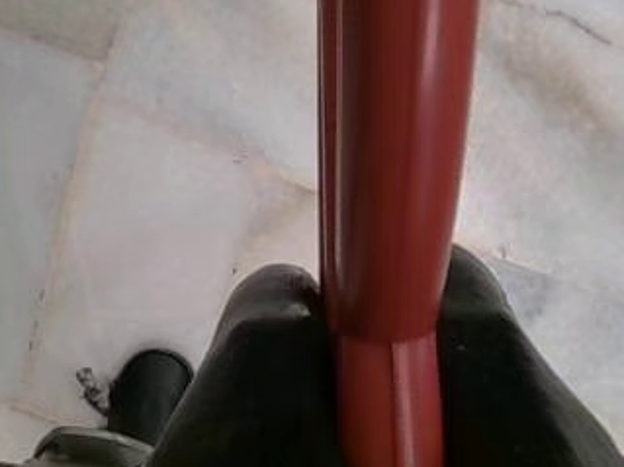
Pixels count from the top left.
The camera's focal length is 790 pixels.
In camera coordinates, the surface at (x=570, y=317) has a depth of 674 mm.
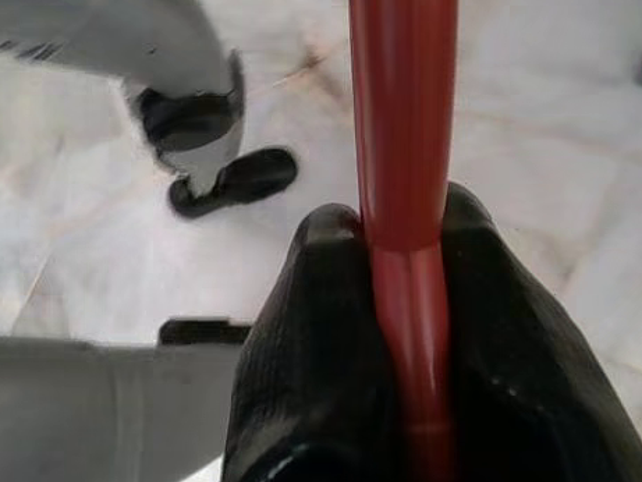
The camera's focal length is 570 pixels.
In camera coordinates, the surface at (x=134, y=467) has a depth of 253 mm.
